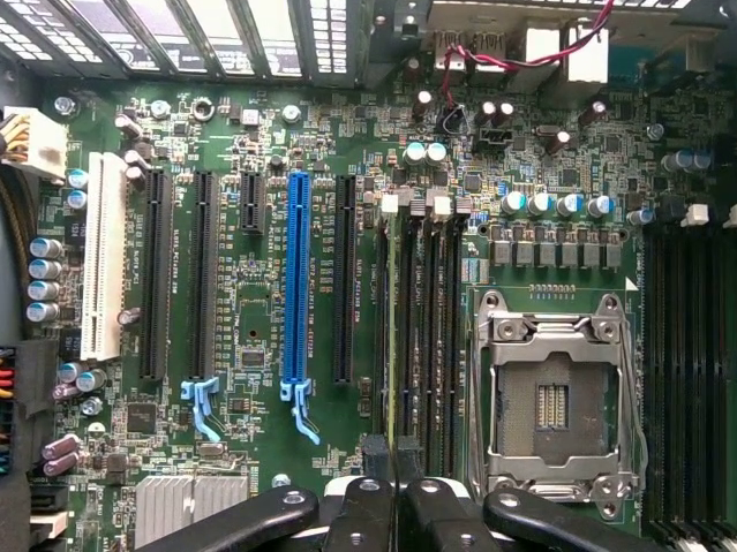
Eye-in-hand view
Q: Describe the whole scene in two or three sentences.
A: The photo looks down on a green circuit board inside a computer case, with white, black and blue expansion slots on the left and a metal-framed processor socket on the right. Black memory slots sit on either side of the socket, and cables run along the left edge and across the top. The black fingers of a gripper reach in from the bottom, near the memory slots.
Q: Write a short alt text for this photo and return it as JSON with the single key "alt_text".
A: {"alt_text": "Top-down view of a green computer motherboard with expansion slots, memory slots and an empty processor socket, with black gripper fingers at the bottom edge"}
Q: How far off is the blue slot strip @ (x=299, y=277) from the surface at (x=713, y=89)?
A: 8.6 inches
Q: How far away does the CPU socket @ (x=554, y=395) sit from the point where this was shot?
A: 8.1 inches
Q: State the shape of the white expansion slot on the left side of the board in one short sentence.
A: It is a long, narrow rectangle.
Q: distance from the CPU socket @ (x=554, y=395) to the surface at (x=608, y=149)?
A: 4.7 inches
Q: The surface at (x=61, y=149) and the surface at (x=511, y=87): distance?
A: 7.9 inches
